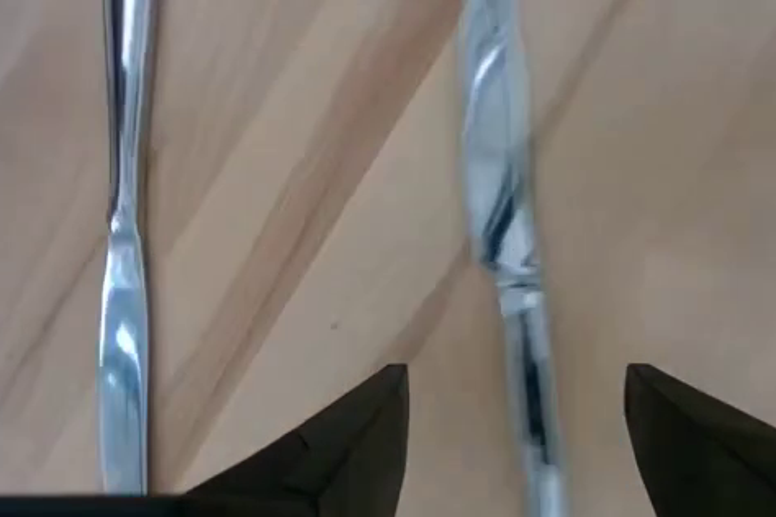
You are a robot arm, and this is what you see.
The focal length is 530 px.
The axial distance from the jaws to the slim shiny metal knife located at (x=509, y=311) is 2.7 in.
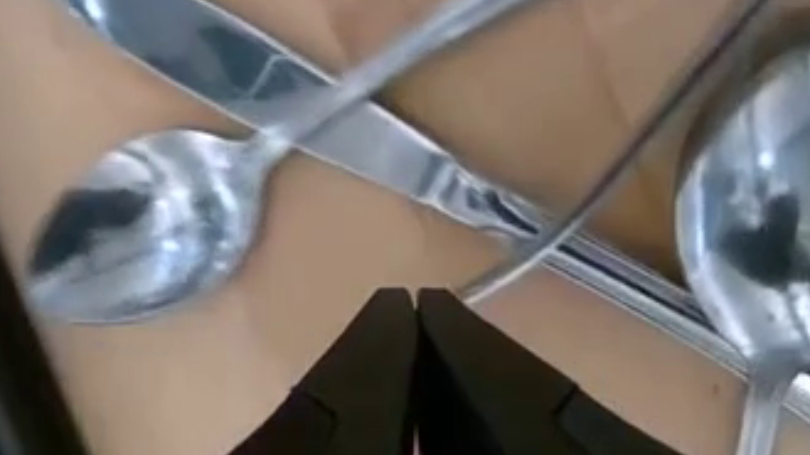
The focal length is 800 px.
The axial distance from the jaws to the knife located at (x=269, y=89) is 3.0 in.
